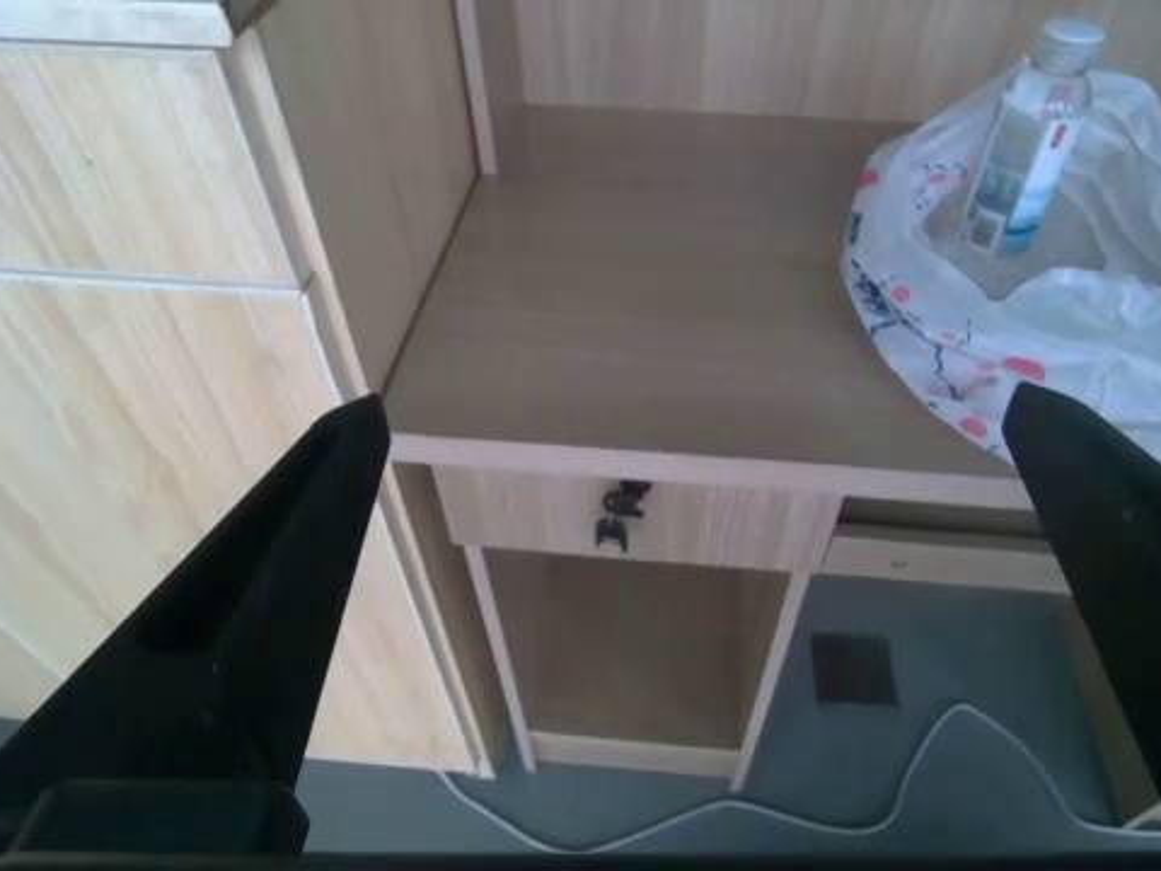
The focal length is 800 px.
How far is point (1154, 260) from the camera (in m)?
0.578
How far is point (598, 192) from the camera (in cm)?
69.6
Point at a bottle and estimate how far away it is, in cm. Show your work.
Position in the image: (1046, 100)
Opposite edges: (997, 120), (1071, 151)
Apparent size = sqrt((1071 - 997)^2 + (151 - 120)^2) = 80 px
Actual size ≈ 5.2 cm
Distance = focal length * actual size / apparent size = 800 * 5.2 / 80 = 52.0 cm
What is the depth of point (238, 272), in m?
0.433
